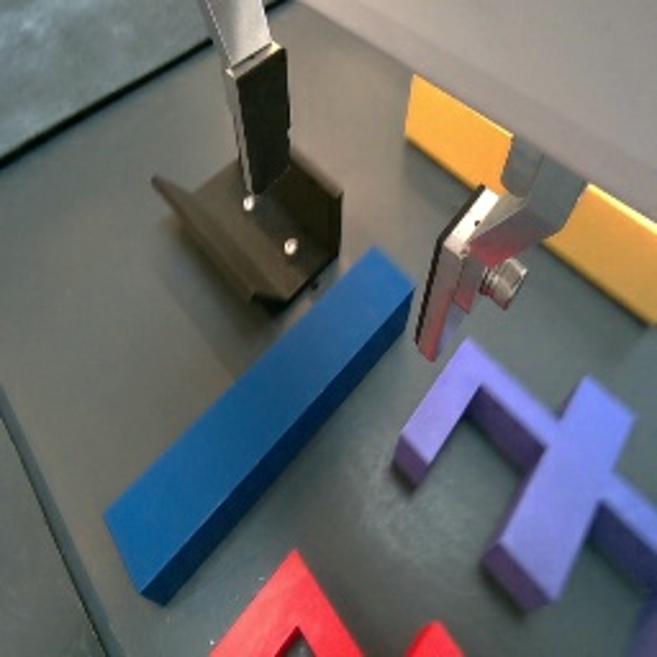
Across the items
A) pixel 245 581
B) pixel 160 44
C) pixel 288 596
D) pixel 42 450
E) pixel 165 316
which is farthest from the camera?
pixel 160 44

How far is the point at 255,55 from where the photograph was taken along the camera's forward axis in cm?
14.8

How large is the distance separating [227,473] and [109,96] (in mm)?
345

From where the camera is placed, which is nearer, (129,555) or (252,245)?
(129,555)

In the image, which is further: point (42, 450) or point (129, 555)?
point (42, 450)

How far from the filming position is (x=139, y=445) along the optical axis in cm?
25.0

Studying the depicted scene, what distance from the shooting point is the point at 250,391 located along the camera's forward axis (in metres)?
0.226

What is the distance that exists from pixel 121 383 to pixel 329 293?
0.484 feet

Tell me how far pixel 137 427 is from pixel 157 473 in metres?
0.059

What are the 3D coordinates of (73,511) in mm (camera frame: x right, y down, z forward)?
(-146, 81, 233)

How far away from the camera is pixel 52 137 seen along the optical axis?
381 millimetres

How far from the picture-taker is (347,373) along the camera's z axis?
24.3 centimetres

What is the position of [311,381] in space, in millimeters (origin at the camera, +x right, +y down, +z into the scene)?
(-5, 23, 229)

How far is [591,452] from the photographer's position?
21.8 cm

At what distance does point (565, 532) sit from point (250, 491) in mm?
164

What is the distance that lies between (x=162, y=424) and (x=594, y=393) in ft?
0.865

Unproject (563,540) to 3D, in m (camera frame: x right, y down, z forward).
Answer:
(0.121, 0.080, 0.199)

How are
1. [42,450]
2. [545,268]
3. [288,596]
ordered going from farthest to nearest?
1. [545,268]
2. [42,450]
3. [288,596]

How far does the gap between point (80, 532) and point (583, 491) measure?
279 mm

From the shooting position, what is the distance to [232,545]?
226 mm

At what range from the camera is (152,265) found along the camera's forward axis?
0.313 m

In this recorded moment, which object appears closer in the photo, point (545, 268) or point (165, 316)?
point (165, 316)

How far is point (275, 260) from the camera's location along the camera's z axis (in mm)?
306
